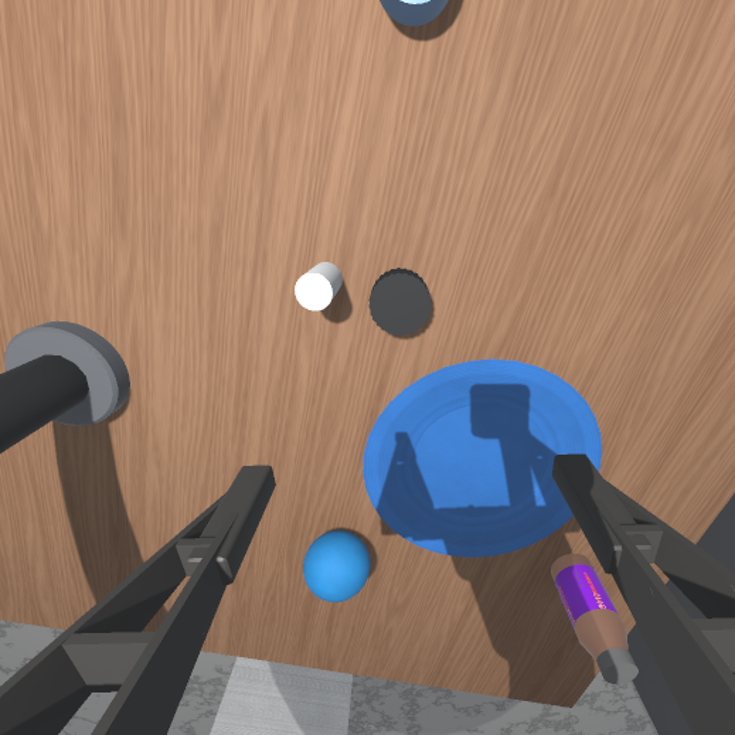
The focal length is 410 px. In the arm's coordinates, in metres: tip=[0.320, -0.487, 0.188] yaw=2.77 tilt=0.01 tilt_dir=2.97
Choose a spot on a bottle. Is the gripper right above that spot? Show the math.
Bottle: pixel (594, 618)
Spot straight below the gripper: (402, 296)
Gap right in the image ≈ 0.165 m
Gap up in the image ≈ -0.296 m
Image right, in the arm's axes = (cos(yaw), sin(yaw)) = (cos(2.77), sin(2.77)) = (-0.932, 0.363)
Image up, in the arm's axes = (-sin(yaw), cos(yaw)) = (-0.363, -0.932)
Move = gap right · image right + gap up · image up = 0.165 · (-0.932, 0.363) + (-0.296) · (-0.363, -0.932) = (-0.046, 0.336) m
New position = tip + move = (0.320, -0.487) + (-0.046, 0.336) = (0.274, -0.151) m
Length of the move = √((-0.046)² + 0.336²) = 0.339 m
Lined up (within 0.02 m)? 0.339 ≥ 0.02, so no
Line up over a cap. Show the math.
Cap: pixel (400, 302)
Spot straight below the gripper: (402, 296)
Gap right in the image ≈ -0.003 m
Gap up in the image ≈ -0.004 m
Image right, in the arm's axes = (cos(yaw), sin(yaw)) = (cos(2.77), sin(2.77)) = (-0.932, 0.363)
Image up, in the arm's axes = (-sin(yaw), cos(yaw)) = (-0.363, -0.932)
Move = gap right · image right + gap up · image up = -0.003 · (-0.932, 0.363) + (-0.004) · (-0.363, -0.932) = (0.004, 0.003) m
New position = tip + move = (0.320, -0.487) + (0.004, 0.003) = (0.324, -0.484) m
Length of the move = √(0.004² + 0.003²) = 0.005 m
Lined up to begin with (within 0.02 m)? 0.005 < 0.02, so yes
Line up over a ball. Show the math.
Ball: pixel (336, 565)
Spot straight below the gripper: (402, 296)
Gap right in the image ≈ -0.073 m
Gap up in the image ≈ -0.239 m
Image right, in the arm's axes = (cos(yaw), sin(yaw)) = (cos(2.77), sin(2.77)) = (-0.932, 0.363)
Image up, in the arm's axes = (-sin(yaw), cos(yaw)) = (-0.363, -0.932)
Move = gap right · image right + gap up · image up = -0.073 · (-0.932, 0.363) + (-0.239) · (-0.363, -0.932) = (0.155, 0.196) m
New position = tip + move = (0.320, -0.487) + (0.155, 0.196) = (0.475, -0.291) m
Length of the move = √(0.155² + 0.196²) = 0.250 m
Lined up to begin with (within 0.02 m)? 0.250 ≥ 0.02, so no
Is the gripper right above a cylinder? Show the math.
Cylinder: pixel (319, 286)
Spot straight below the gripper: (402, 296)
Gap right in the image ≈ -0.056 m
Gap up in the image ≈ 0.016 m
Image right, in the arm's axes = (cos(yaw), sin(yaw)) = (cos(2.77), sin(2.77)) = (-0.932, 0.363)
Image up, in the arm's axes = (-sin(yaw), cos(yaw)) = (-0.363, -0.932)
Move = gap right · image right + gap up · image up = -0.056 · (-0.932, 0.363) + 0.016 · (-0.363, -0.932) = (0.046, -0.035) m
New position = tip + move = (0.320, -0.487) + (0.046, -0.035) = (0.366, -0.522) m
Length of the move = √(0.046² + (-0.035)²) = 0.058 m
Lined up (within 0.02 m)? 0.058 ≥ 0.02, so no
